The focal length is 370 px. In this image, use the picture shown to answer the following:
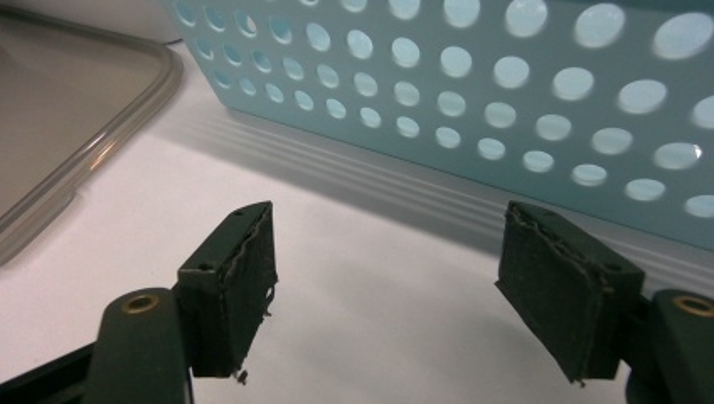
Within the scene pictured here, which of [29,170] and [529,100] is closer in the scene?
[529,100]

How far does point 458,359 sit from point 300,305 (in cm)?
5.3

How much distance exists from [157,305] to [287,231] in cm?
7.7

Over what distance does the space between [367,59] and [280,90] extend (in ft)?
0.161

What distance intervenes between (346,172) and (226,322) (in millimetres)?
95

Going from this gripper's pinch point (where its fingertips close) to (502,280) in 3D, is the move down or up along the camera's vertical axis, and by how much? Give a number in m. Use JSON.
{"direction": "down", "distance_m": 0.018}

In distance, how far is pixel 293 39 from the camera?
0.123 metres

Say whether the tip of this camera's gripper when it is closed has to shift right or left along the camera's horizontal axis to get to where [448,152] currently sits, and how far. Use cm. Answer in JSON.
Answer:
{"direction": "right", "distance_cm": 2.5}

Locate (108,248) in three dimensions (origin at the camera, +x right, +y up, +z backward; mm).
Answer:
(-100, -19, -147)

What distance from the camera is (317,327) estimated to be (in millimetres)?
118

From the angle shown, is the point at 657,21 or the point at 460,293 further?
the point at 460,293

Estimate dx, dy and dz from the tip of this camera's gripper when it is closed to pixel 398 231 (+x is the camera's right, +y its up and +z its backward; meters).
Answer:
(0.007, -0.004, -0.022)

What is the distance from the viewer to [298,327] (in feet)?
0.390

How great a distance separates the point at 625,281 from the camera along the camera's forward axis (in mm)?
61

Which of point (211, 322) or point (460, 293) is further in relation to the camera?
point (460, 293)

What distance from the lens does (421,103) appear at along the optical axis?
0.395ft

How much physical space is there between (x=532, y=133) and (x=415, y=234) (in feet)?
0.168

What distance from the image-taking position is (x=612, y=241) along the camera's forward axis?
0.122 meters

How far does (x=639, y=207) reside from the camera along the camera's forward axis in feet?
0.368

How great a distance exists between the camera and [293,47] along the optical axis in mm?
127

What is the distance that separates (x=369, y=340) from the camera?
0.374 ft

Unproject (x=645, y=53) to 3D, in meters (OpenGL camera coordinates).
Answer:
(0.062, 0.032, -0.078)

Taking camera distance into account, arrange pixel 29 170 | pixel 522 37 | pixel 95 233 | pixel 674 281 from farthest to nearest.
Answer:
pixel 29 170 > pixel 95 233 > pixel 674 281 > pixel 522 37

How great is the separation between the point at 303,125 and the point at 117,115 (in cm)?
10.5

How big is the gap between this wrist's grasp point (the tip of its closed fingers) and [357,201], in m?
0.034

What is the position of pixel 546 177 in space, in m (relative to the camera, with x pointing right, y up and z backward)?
(0.063, 0.008, -0.120)

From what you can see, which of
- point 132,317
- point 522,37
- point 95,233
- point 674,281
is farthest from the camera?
point 95,233
